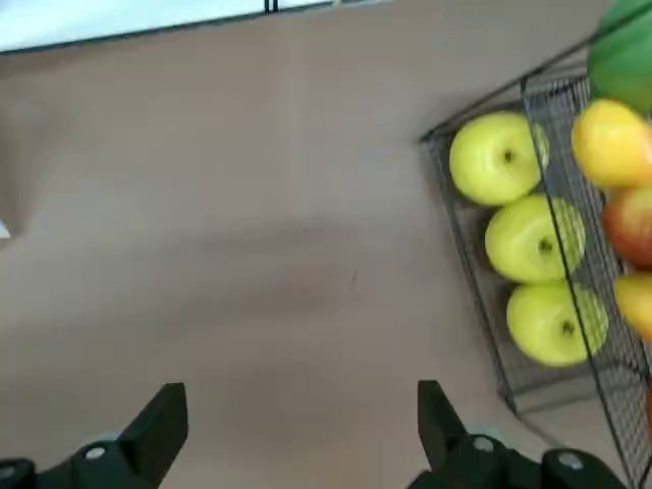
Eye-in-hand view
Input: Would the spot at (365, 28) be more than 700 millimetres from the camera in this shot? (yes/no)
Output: no
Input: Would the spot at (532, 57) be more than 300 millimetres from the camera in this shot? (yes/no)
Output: yes
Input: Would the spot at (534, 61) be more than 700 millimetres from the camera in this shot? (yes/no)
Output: no
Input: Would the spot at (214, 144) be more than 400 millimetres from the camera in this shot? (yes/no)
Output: yes
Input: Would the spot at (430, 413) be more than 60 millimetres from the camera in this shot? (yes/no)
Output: yes
